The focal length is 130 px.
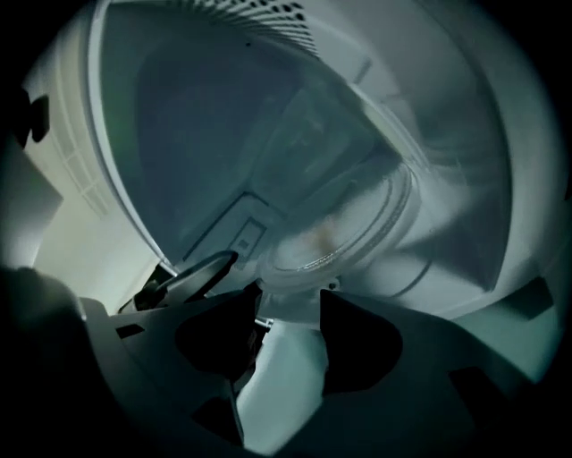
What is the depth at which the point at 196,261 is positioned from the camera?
0.210 metres

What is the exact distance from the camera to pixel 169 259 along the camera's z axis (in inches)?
6.28

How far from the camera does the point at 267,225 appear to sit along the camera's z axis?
35.8cm

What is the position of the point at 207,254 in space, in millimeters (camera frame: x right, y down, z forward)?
(-148, 53, 232)

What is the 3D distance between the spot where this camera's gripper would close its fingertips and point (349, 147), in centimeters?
27.0

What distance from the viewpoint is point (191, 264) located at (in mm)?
203

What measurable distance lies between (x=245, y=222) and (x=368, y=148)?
313 mm

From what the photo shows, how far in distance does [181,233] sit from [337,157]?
31.1cm

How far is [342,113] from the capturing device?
0.187 metres

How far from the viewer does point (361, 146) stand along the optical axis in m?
0.216

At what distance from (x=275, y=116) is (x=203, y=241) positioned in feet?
0.896

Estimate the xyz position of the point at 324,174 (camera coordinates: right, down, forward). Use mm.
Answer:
(85, -113, 279)

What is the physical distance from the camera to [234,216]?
0.306 m

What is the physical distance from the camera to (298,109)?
201 mm

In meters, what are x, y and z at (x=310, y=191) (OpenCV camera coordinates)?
(0.059, -0.083, 0.317)

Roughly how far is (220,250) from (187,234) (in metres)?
0.078

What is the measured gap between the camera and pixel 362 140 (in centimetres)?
20.9

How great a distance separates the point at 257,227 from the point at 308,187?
0.530 ft

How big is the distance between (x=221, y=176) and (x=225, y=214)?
0.096m
